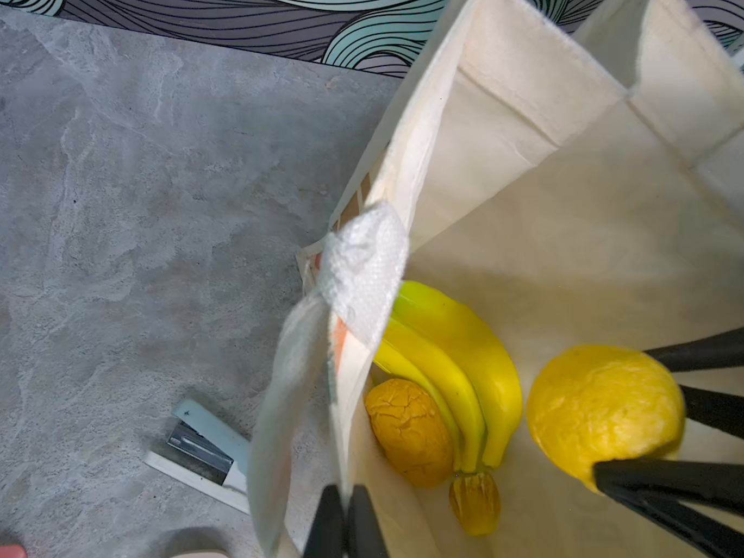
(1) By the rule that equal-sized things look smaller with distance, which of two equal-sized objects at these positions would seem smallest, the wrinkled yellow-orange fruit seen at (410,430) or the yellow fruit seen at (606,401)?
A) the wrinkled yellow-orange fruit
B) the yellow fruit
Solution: A) the wrinkled yellow-orange fruit
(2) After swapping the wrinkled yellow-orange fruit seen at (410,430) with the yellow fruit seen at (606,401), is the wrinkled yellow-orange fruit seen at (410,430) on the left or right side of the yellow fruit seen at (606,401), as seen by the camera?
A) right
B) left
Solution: A) right
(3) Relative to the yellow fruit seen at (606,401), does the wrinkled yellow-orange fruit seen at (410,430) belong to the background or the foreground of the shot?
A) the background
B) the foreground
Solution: A) the background
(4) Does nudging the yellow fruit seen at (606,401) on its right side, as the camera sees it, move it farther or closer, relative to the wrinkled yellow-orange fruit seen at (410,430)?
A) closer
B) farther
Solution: A) closer
